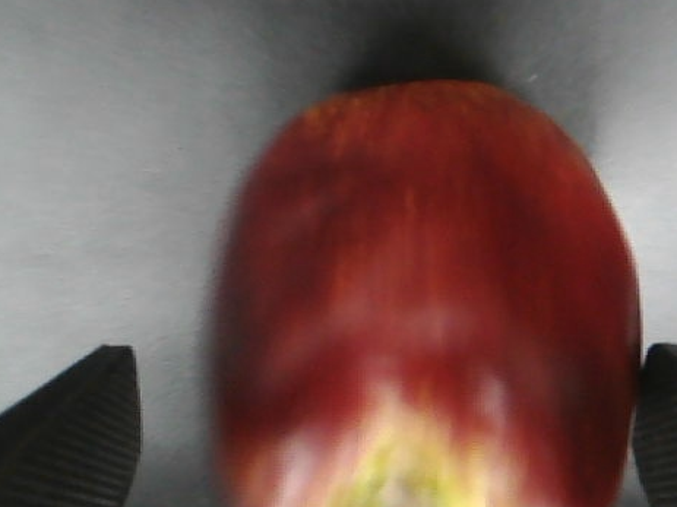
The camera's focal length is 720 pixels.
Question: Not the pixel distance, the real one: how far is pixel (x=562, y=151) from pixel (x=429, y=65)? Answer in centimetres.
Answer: About 3.5 centimetres.

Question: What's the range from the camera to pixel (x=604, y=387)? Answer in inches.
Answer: About 3.9 inches.

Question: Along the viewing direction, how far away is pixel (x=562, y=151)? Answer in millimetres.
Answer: About 111 millimetres.

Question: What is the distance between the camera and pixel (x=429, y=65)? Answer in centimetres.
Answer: About 13.4 centimetres.

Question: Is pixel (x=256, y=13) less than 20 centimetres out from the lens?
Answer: Yes.

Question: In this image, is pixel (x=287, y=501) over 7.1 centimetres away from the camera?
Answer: Yes.

